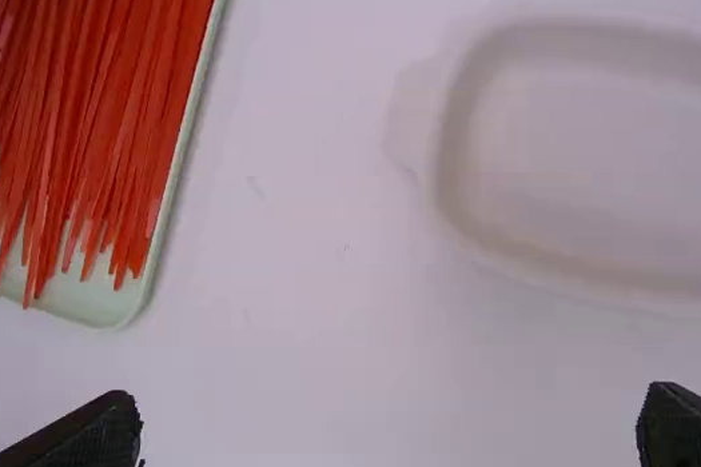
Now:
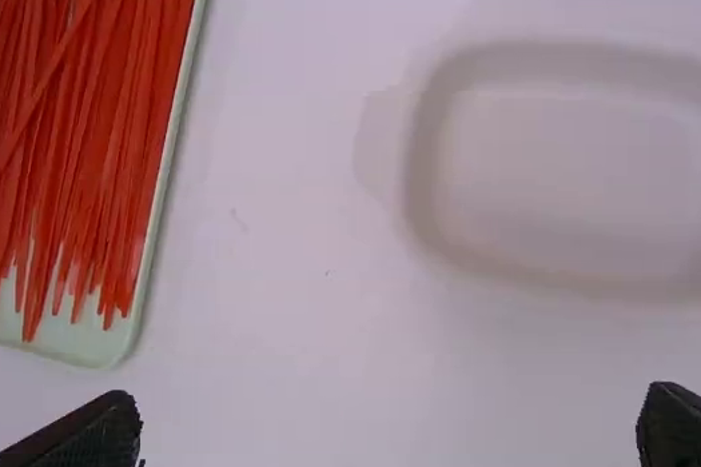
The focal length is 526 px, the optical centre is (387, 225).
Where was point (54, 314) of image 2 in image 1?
[63, 270]
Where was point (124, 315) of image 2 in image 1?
[136, 276]
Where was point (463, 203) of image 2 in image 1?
[489, 186]
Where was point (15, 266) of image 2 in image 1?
[25, 219]
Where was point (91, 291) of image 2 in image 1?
[102, 250]
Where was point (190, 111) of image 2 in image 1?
[214, 73]
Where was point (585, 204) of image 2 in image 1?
[613, 196]
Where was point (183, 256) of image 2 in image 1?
[199, 221]
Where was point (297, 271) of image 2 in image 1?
[314, 244]
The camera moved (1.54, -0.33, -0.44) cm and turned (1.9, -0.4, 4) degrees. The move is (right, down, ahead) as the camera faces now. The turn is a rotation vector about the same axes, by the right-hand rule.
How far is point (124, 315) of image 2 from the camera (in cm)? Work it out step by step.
In image 1: (136, 276)
Lens distortion: small
With the camera's turn undone = (136, 276) rotated by (-1.9, 0.4, -4) degrees = (144, 311)
Shift in x = 144 - 124 = 20 px
Pixels from centre = 144 - 387 = -243 px
Depth = (focal length * move right - pixels from centre * move ahead) / shift = (526 * 1.54 - (-243) * (-0.44)) / 20 = (810.04 - 106.92) / 20 = 703.12 / 20 = 35.2 cm
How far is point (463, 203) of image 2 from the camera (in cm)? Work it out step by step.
In image 1: (489, 186)
Lens distortion: small
With the camera's turn undone = (489, 186) rotated by (-1.9, 0.4, -4) degrees = (490, 196)
Shift in x = 490 - 463 = 27 px
Pixels from centre = 490 - 387 = 103 px
Depth = (focal length * move right - pixels from centre * move ahead) / shift = (526 * 1.54 - 103 * (-0.44)) / 27 = (810.04 - (-45.32)) / 27 = 855.36 / 27 = 31.7 cm
